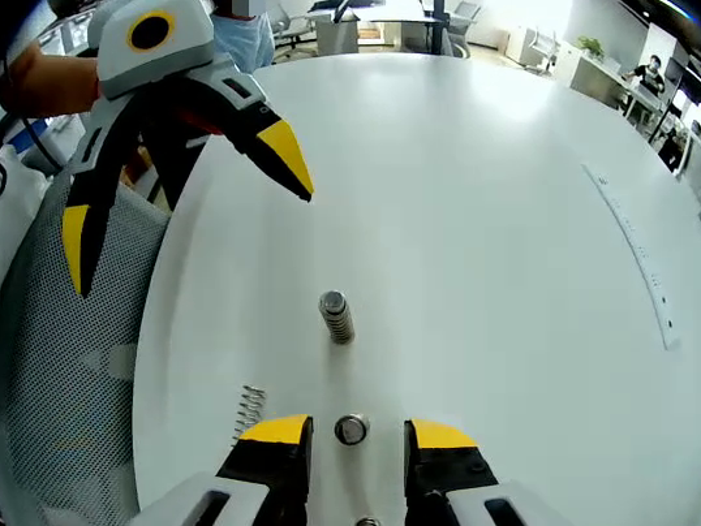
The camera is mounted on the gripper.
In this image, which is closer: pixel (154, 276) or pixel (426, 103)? pixel (154, 276)
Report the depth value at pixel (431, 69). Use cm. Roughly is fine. ~45 centimetres
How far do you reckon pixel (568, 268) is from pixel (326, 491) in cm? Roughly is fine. ~28 centimetres
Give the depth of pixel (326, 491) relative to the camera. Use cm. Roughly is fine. ~13 centimetres
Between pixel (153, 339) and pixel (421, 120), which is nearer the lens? pixel (153, 339)
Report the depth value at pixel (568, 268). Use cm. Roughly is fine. ~21 centimetres
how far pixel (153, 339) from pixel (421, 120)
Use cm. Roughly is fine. ~40 centimetres
